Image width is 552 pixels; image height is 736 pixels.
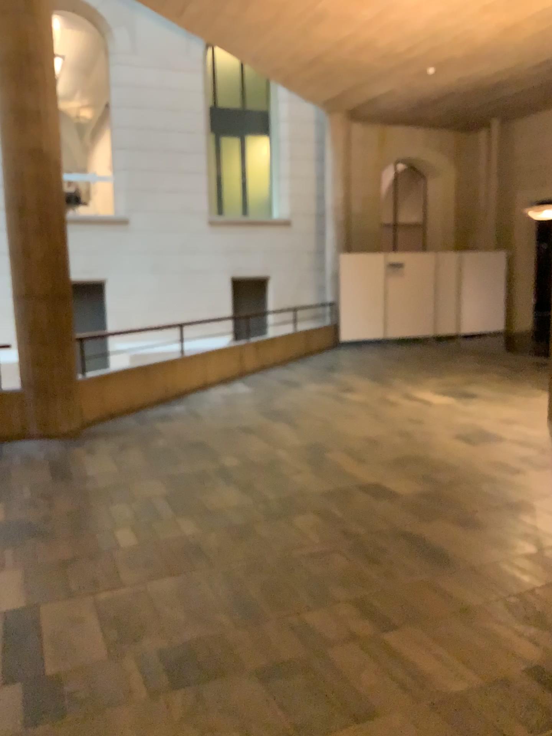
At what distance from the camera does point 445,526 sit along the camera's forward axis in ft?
12.3

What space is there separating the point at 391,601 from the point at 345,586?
9.9 inches

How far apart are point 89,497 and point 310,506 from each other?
1.56m

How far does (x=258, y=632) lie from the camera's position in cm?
270

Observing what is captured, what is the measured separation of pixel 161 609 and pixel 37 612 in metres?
0.58

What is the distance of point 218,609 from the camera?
2898 mm

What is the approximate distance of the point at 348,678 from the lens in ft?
7.81

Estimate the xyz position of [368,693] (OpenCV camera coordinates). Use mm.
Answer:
(335, 1208, 2297)

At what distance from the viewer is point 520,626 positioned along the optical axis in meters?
2.68

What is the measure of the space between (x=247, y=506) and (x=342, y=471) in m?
0.94

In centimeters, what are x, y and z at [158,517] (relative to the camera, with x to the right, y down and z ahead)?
(-76, 97, 400)

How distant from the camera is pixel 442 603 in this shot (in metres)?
2.88

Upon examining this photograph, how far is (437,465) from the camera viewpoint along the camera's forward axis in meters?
4.82

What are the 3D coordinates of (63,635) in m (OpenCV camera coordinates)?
(-0.93, 1.18, 2.72)

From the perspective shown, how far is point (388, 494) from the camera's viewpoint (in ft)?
14.1

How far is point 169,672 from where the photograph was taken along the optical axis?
244cm
